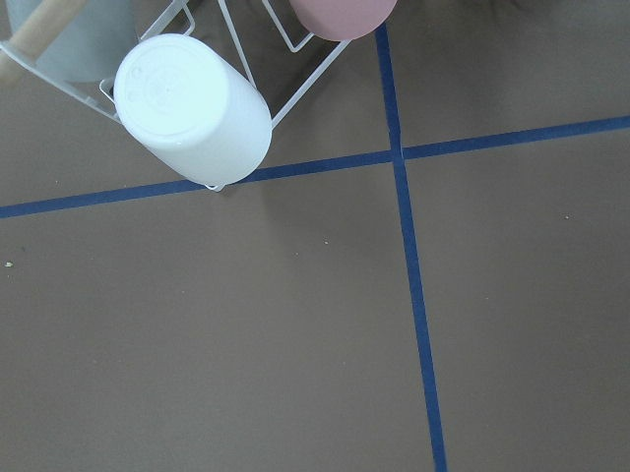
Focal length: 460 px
Okay, the spot at pixel <359, 34> versus the spot at pixel <421, 79>: which one's closer to the camera? Use a full sentence.
Of the two, the spot at pixel <359, 34> and the spot at pixel <421, 79>, the one nearest the camera is the spot at pixel <359, 34>.

What's the camera depth reading for the spot at pixel <267, 109>? [cm] Use a full sentence.
The z-distance from the camera to the spot at pixel <267, 109> is 29.2 cm.

Report the depth value at the spot at pixel <128, 135>. [cm] Use a full sentence.
The camera depth at the spot at pixel <128, 135> is 39.0 cm.

What's the z-distance of the spot at pixel <351, 445> from the camera? [cm] Use a full sentence.
The distance from the camera to the spot at pixel <351, 445> is 37.7 cm.

Is the spot at pixel <2, 256> out past 20 cm from the camera?
Yes

